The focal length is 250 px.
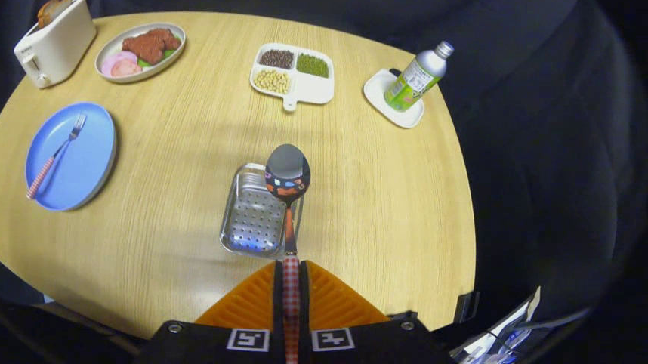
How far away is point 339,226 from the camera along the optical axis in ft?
1.181

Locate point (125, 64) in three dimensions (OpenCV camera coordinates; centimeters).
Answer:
(-37.4, -25.4, 30.7)

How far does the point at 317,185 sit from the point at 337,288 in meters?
0.264

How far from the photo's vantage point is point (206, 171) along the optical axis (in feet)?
1.061

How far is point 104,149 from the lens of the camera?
0.866 feet

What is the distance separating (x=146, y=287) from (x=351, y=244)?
11.99 inches

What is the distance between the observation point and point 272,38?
1.497 feet

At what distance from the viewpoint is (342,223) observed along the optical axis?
0.363 metres

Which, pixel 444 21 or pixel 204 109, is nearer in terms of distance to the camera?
pixel 204 109

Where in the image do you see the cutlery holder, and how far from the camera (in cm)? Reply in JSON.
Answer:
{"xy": [254, 213], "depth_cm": 31.1}

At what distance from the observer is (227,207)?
1.000 ft

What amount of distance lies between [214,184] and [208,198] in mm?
25

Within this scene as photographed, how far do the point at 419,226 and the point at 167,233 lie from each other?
392 mm

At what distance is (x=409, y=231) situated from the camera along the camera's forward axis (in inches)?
15.46

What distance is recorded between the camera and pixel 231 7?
46.6cm

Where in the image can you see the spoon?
[288,174]

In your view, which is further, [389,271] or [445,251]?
[445,251]

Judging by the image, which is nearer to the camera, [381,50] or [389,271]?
[389,271]

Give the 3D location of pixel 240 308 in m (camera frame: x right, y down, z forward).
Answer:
(-0.033, 0.063, 0.088)
